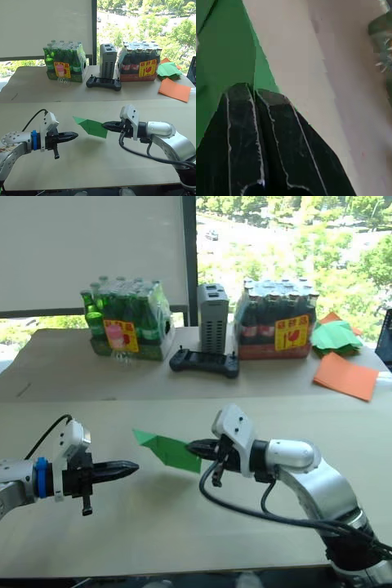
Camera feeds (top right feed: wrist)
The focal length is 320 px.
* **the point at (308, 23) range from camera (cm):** 38
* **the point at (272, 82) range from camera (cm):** 11
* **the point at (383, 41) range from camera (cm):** 52
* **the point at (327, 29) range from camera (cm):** 42
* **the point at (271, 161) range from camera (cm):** 7
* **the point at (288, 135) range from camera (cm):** 7
